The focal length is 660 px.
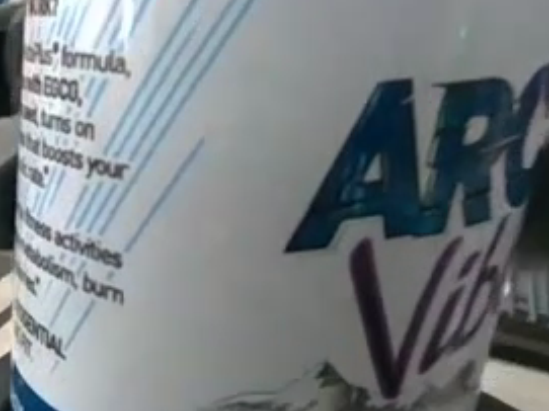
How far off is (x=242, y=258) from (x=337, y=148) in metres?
0.012

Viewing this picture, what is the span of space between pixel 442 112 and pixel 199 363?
0.101 feet

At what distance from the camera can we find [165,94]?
0.058m

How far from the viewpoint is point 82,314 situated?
0.206 ft

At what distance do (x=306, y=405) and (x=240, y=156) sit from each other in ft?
0.079

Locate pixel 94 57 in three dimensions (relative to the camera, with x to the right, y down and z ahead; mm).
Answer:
(-17, -14, 60)

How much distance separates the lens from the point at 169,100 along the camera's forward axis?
0.190 ft

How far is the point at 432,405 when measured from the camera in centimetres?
6.9

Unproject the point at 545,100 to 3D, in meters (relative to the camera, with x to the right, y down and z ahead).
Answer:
(0.026, -0.010, 0.071)

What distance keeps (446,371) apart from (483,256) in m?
0.012

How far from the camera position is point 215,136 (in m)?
0.058

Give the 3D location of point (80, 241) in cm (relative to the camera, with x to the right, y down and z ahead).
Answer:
(-1.9, 0.4, 6.2)

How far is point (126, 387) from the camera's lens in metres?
0.061

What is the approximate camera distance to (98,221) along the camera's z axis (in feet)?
0.201

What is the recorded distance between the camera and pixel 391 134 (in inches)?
2.34

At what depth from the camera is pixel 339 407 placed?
0.063 m
